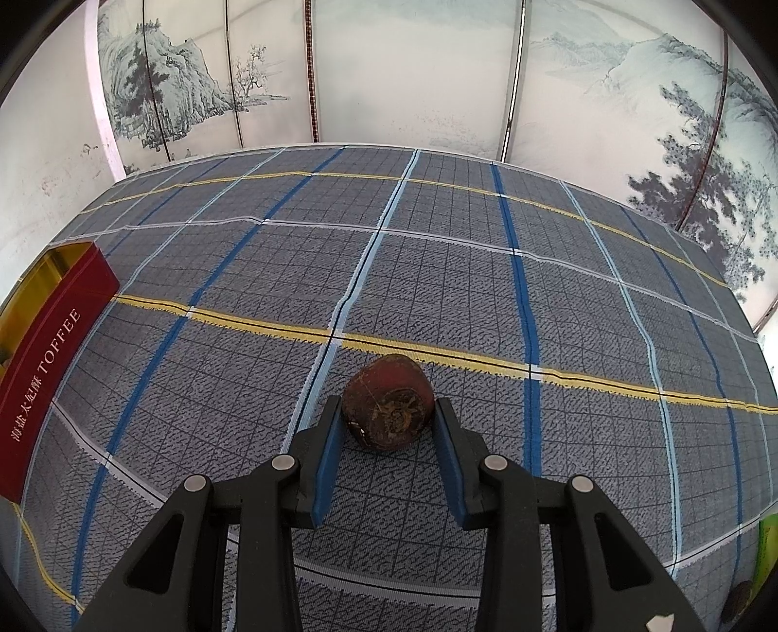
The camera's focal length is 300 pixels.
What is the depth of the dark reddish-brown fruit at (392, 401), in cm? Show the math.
Real span: about 3.4 cm
Edges: (350, 430), (426, 379)
Span in pixels = sqrt((426 - 350)^2 + (430 - 379)^2) = 92 px
Distance from the camera = focal length * real span / span in pixels = 300 * 3.4 / 92 = 11.1 cm
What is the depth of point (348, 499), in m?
0.10
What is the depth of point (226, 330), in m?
0.16
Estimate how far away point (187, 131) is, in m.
0.86
